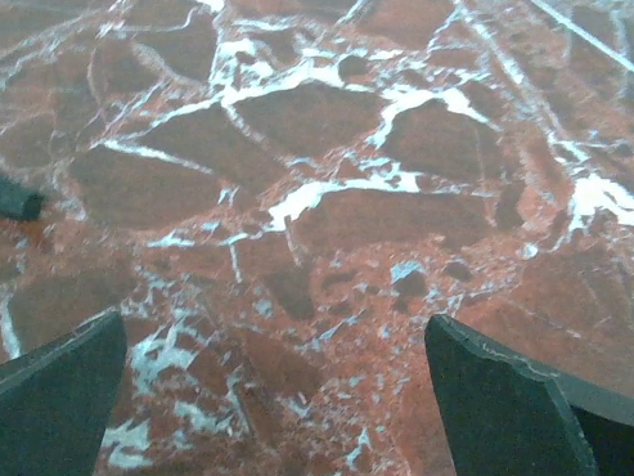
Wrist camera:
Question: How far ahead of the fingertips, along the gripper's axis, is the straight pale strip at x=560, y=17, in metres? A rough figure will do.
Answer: 0.29 m

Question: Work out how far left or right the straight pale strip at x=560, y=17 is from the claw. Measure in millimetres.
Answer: right by 216 mm

